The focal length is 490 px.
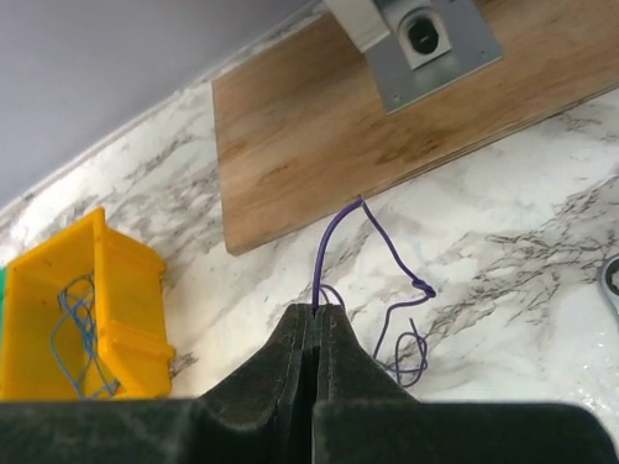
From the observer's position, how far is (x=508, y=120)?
0.348 m

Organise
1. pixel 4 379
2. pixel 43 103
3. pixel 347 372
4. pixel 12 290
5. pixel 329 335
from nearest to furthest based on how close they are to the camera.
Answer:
pixel 347 372 → pixel 329 335 → pixel 4 379 → pixel 12 290 → pixel 43 103

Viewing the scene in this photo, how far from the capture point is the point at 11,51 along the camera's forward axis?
530mm

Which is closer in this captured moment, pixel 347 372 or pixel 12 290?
pixel 347 372

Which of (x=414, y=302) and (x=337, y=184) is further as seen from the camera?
(x=337, y=184)

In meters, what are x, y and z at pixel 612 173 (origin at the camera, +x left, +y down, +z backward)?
(-0.199, -0.039, -0.307)

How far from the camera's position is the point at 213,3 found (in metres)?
0.531

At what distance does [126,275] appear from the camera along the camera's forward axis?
1.388ft

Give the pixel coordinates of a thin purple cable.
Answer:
(391,244)

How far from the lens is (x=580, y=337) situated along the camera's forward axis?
27.6cm

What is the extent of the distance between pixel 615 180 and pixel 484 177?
0.279ft

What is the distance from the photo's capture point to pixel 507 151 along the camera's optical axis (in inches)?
13.84

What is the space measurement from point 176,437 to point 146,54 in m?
0.600

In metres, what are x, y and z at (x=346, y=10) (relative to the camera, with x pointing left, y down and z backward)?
(-0.027, -0.160, -0.355)

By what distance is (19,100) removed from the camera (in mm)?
577

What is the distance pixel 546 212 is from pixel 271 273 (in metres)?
0.219

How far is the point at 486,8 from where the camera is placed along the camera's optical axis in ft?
1.311

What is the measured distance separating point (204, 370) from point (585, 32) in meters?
0.393
